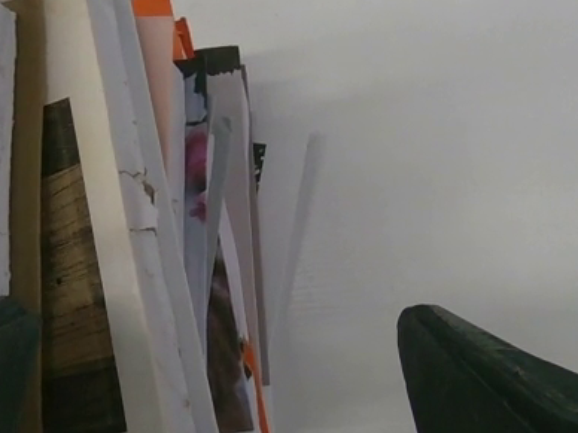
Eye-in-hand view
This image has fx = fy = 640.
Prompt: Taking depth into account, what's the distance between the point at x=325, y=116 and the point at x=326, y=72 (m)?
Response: 0.03 m

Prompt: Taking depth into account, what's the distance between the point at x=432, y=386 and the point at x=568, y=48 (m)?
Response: 0.34 m

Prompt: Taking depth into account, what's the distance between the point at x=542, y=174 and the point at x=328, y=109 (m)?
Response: 0.13 m

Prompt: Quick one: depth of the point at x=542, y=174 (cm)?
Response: 40 cm

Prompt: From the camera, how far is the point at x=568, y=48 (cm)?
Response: 41 cm

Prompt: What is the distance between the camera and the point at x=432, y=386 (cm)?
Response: 13 cm

